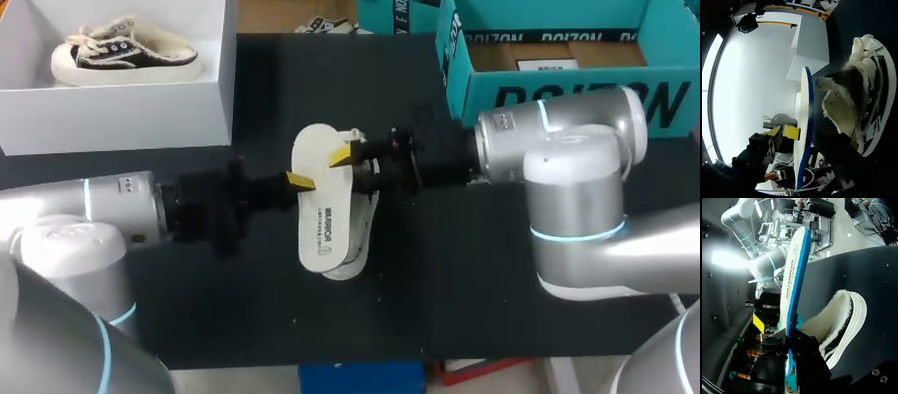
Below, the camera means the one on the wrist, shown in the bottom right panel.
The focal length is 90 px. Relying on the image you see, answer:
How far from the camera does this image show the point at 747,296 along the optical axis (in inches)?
171.18

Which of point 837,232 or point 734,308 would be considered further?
point 734,308

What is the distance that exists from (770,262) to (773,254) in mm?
38

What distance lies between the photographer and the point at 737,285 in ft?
10.242

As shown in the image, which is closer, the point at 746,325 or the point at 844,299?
the point at 844,299

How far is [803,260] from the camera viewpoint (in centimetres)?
7.3

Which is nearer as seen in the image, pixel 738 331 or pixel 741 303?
pixel 738 331

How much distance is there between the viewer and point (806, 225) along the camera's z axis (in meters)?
1.486

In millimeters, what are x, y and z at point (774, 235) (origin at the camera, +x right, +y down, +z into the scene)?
(-465, -1200, 1334)

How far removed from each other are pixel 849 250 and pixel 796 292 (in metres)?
1.339

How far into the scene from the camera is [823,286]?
331mm

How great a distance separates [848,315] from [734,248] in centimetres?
354.2

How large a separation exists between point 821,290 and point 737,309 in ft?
14.257

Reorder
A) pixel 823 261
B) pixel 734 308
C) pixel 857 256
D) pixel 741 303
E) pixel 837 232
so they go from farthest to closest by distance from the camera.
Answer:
pixel 741 303, pixel 734 308, pixel 837 232, pixel 823 261, pixel 857 256

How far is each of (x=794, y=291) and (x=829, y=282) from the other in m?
0.230

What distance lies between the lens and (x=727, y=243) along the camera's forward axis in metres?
1.596

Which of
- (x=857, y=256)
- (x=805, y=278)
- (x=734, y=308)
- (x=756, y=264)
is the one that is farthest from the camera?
(x=734, y=308)

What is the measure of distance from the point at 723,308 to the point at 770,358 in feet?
11.486

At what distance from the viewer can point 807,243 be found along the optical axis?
68 mm

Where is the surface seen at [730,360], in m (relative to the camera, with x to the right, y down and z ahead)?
(-2.194, 2.129, 1.500)

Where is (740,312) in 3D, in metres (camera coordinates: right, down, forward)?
(-3.168, 0.885, 3.790)

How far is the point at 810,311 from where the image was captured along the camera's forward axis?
43.3 cm

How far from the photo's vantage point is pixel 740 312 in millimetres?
3793
